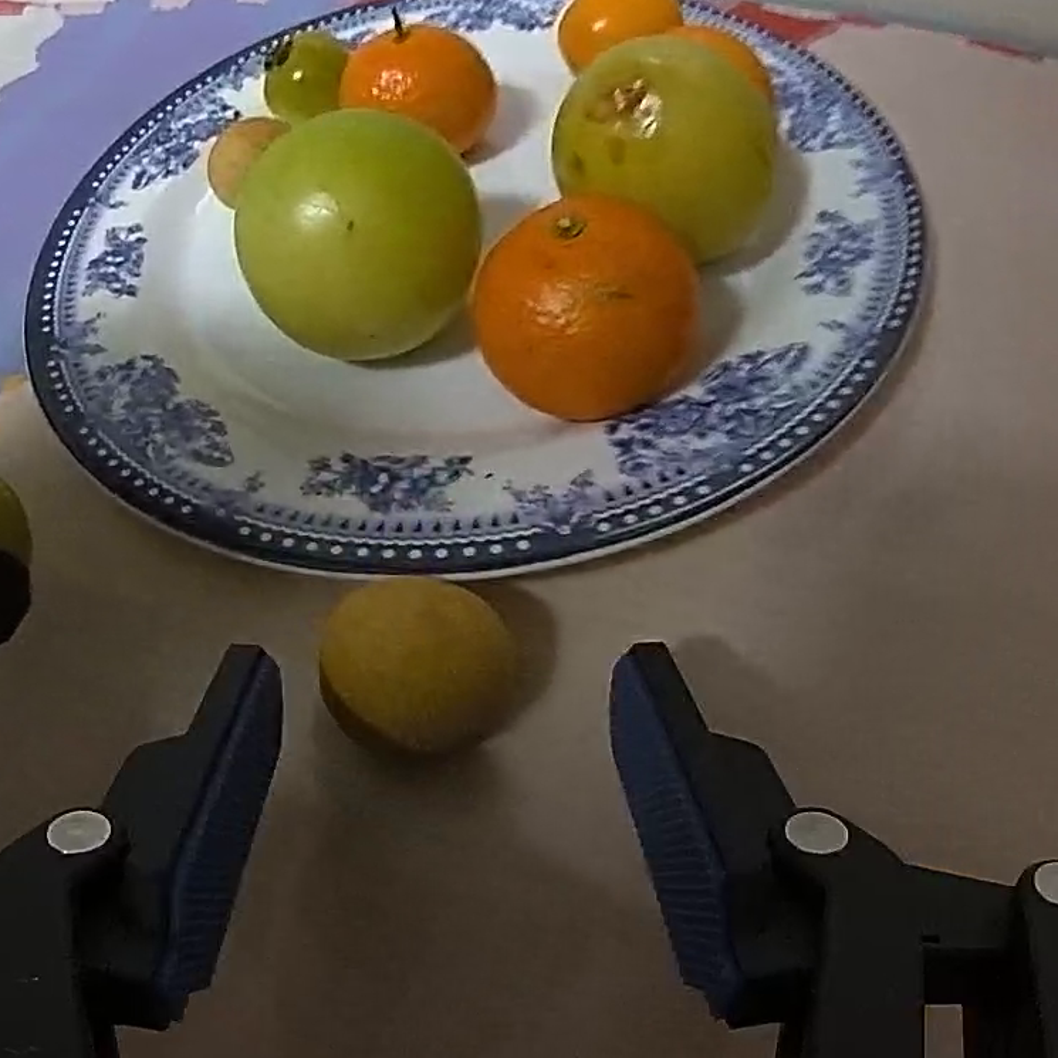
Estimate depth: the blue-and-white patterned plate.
16.6 centimeters
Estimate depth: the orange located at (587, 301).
14.5 centimeters
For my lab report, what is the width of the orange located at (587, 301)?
4.0 centimeters
